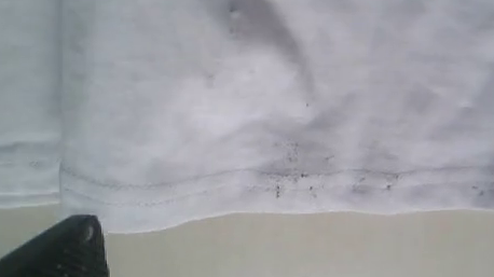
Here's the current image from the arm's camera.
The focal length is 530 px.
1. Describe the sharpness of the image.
Somewhat soft and low-resolution.
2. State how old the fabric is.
Can't tell from the photo.
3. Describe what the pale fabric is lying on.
The fabric is lying on a plain beige surface.
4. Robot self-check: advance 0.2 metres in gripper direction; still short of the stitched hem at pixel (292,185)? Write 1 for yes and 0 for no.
0
